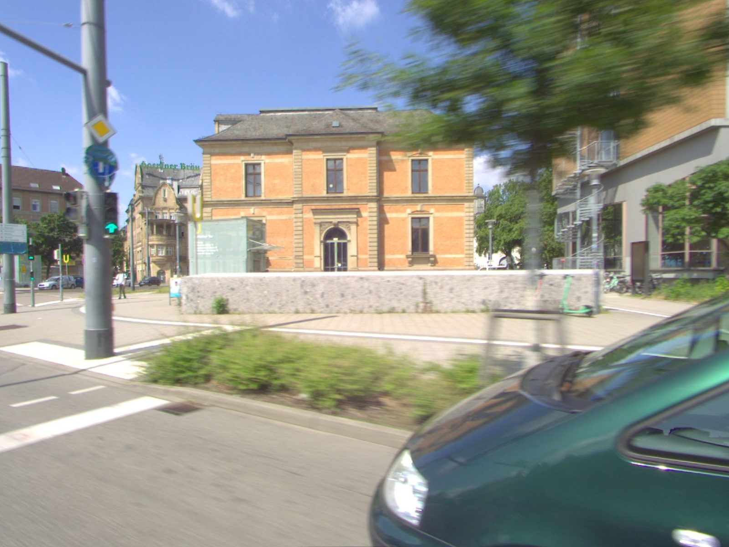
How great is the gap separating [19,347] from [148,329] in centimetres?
294

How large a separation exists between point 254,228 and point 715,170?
21.4 m

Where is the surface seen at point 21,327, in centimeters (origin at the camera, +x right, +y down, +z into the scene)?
(-1078, 162, 1369)

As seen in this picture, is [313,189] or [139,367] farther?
[313,189]

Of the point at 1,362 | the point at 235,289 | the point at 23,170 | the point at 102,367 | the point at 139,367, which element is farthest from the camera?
the point at 23,170

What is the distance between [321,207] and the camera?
106 feet

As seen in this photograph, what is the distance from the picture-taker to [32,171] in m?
77.4

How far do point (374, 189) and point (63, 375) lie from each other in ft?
87.5

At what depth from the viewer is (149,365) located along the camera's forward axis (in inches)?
263

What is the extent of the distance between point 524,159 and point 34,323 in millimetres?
16242

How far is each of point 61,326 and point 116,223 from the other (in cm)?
712

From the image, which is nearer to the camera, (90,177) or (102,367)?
(102,367)

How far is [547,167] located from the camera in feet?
15.6

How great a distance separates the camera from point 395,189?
32978mm

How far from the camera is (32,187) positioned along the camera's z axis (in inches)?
2932

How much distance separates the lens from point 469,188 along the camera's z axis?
107 feet

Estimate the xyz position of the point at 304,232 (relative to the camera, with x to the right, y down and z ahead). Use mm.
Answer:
(-4346, -2870, 32337)

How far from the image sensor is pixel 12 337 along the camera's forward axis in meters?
11.6

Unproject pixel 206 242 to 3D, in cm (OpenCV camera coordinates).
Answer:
(-866, -163, 2428)

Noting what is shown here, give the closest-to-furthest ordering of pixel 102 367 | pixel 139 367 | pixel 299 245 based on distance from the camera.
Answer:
pixel 139 367
pixel 102 367
pixel 299 245

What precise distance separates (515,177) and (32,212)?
91.2 meters

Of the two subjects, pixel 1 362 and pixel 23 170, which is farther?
pixel 23 170

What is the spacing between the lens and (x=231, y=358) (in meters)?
5.94
